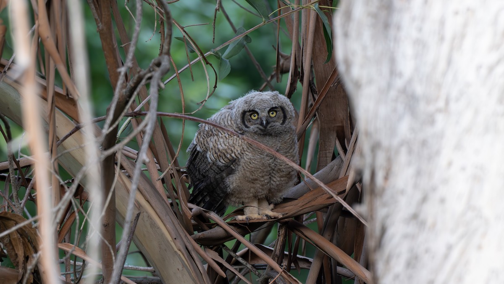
In the actual world, the great horned owl located at column 241, row 159 is how far from the spot at pixel column 384, row 178? around 72.8 cm
What's the range from the camera to the spot at pixel column 455, row 227? around 75.9 cm
Where along the depth axis is the spot at pixel column 384, row 178, counting from the camera? around 76.7 cm
How far does the camera sit from the great horned owl located at column 241, row 159? around 147.3 cm
For this image, determine the depth of the spot at pixel column 476, row 202. around 75.8 cm
Where along the depth axis is the spot at pixel column 484, row 104, counting from the camera? around 76.0 cm
